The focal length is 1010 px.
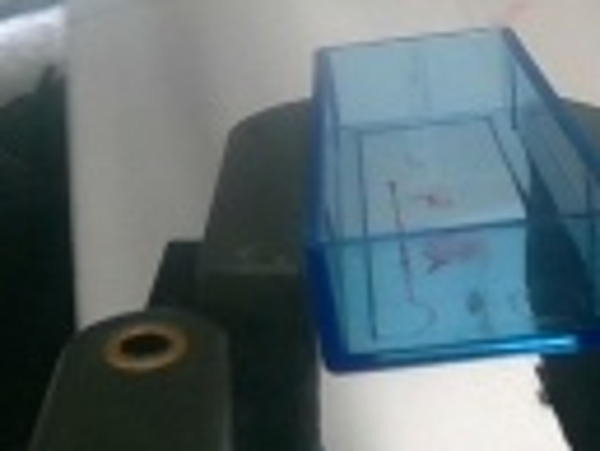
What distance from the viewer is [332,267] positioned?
0.079m

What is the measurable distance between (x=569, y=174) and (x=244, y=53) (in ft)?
0.619

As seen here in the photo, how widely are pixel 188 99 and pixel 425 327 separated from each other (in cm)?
18.7

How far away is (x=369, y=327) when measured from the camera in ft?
0.261

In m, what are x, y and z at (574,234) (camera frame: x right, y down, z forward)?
(0.021, 0.001, 0.078)

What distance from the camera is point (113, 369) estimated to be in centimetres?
7.1

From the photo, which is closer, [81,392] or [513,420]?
[81,392]

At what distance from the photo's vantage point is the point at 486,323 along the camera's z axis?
7.9cm

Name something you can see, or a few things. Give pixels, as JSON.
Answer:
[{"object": "clear blue cap", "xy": [462, 202]}]

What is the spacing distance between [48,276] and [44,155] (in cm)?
6.1

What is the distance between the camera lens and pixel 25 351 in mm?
233

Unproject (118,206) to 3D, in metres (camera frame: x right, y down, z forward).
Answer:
(-0.043, -0.005, 0.244)

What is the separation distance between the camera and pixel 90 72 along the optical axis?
10.60 inches

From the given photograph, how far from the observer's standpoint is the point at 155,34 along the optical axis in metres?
0.273

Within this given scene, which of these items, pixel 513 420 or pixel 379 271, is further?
pixel 513 420

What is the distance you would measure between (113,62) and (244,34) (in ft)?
0.117

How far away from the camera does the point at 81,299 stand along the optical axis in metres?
0.232
